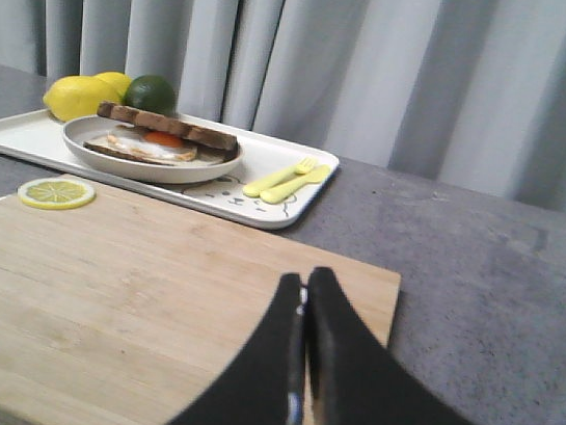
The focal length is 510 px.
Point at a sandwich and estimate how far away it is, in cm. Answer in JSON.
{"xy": [158, 139], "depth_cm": 57.1}
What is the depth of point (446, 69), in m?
0.734
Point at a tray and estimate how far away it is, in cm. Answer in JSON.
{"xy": [27, 136], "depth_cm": 60.5}
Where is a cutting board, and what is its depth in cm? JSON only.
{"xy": [116, 302], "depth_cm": 32.5}
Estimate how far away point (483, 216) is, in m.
0.641
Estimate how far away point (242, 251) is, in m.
0.415
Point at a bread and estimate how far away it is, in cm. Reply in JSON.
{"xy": [199, 134], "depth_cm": 55.6}
